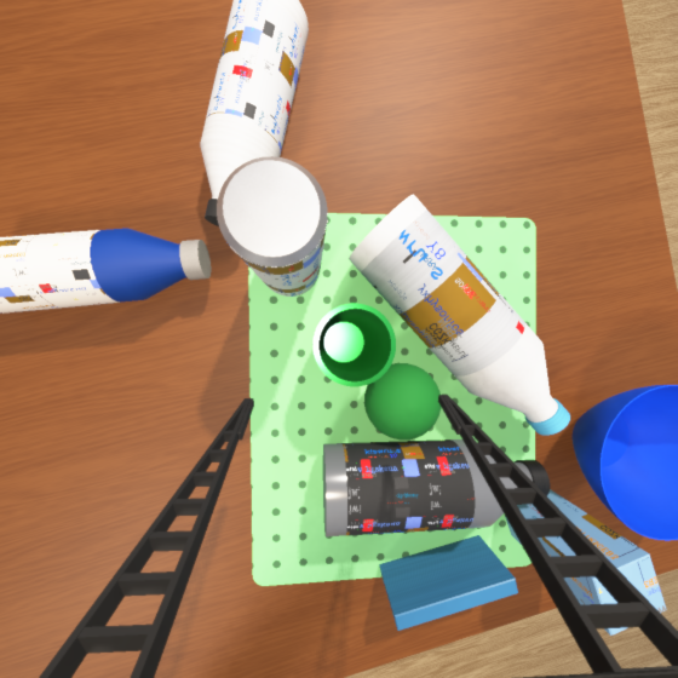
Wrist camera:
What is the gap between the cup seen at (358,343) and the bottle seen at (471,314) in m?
0.020 m.
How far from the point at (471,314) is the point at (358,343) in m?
0.099 m.
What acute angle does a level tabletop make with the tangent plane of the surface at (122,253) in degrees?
24 degrees.
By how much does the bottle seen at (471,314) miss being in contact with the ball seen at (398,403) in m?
0.015 m.
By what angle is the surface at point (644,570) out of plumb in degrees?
90 degrees.
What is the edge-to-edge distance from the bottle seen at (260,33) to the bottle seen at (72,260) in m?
0.016 m.
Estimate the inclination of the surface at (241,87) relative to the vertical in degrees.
89 degrees.
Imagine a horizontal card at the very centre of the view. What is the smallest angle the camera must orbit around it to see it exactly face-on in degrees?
5 degrees.
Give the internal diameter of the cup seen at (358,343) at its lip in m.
0.049 m.
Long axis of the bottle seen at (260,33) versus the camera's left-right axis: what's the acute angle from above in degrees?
77 degrees.
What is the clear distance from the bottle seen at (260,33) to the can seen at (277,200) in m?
0.015 m.
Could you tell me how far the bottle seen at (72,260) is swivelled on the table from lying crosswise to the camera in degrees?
6 degrees.
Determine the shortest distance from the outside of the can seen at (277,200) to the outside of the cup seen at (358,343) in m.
0.027 m.
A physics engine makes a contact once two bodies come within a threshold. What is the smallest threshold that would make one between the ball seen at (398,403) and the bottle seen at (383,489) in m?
0.004 m.
